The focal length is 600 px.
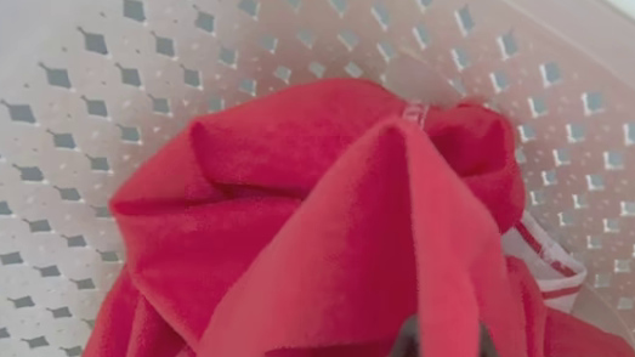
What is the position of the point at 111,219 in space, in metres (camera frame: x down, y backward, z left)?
(0.015, -0.222, 0.069)

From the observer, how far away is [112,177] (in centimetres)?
21.2

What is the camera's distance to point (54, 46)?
17.2cm

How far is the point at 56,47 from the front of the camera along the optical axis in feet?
0.566

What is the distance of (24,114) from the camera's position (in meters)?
0.180

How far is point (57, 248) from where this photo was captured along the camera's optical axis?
0.214m

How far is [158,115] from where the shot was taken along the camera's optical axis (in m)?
0.207

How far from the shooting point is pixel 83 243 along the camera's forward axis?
221mm

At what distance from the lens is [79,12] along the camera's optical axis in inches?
6.65

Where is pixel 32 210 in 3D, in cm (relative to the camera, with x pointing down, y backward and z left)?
(1.1, -20.0, 8.4)

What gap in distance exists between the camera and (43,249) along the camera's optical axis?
0.691 ft
